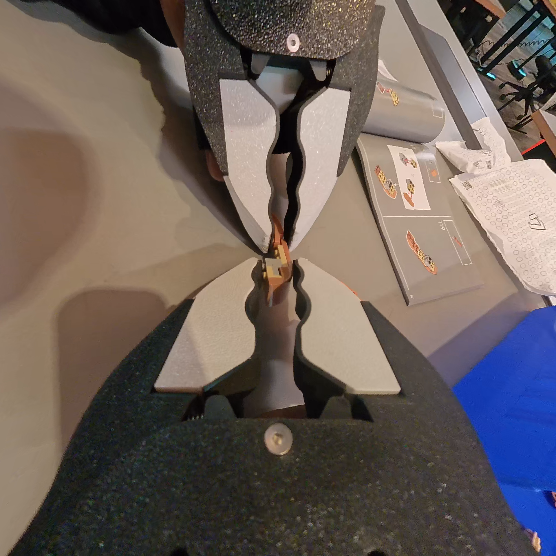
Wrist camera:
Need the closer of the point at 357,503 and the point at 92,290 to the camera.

the point at 357,503

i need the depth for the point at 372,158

roughly 238 mm

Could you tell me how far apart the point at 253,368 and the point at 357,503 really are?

roughly 39 mm

